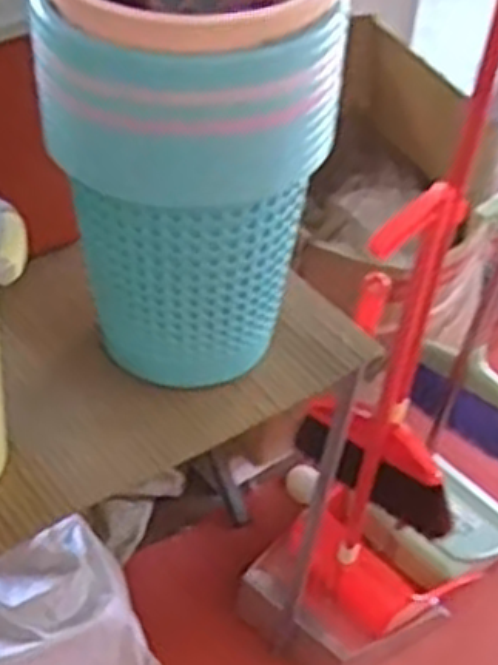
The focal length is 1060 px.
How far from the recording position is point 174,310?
1.02 m

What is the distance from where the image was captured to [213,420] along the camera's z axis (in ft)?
3.51

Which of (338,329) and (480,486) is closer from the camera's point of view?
(338,329)

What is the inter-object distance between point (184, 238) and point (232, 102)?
13.0 centimetres

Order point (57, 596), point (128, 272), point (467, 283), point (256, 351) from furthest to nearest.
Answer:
point (467, 283) > point (57, 596) > point (256, 351) > point (128, 272)

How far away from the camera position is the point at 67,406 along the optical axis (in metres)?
1.03

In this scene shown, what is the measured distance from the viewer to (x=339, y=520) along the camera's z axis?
5.393ft

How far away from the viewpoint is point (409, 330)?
4.400 feet

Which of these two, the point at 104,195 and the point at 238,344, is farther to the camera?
the point at 238,344

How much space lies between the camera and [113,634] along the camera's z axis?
136.5cm

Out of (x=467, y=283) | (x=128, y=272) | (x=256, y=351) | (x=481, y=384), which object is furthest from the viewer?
(x=467, y=283)

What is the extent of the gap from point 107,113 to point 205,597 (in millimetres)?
1030

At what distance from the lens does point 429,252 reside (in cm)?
125.9

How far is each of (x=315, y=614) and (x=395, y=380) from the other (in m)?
0.44

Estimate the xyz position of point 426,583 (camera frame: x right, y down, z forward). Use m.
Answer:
(0.290, 0.409, 1.704)

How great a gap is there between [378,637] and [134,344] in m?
0.79

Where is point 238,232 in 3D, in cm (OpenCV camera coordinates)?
(-1.0, -8.7, 96.8)

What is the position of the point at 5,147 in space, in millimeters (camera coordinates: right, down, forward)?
(-256, -191, 1143)

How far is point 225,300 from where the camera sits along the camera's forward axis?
1027mm

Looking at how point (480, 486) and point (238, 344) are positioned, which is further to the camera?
point (480, 486)

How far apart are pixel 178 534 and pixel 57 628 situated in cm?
51.8

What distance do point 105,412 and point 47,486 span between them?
0.365 feet

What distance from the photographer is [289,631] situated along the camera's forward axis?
1.55 m
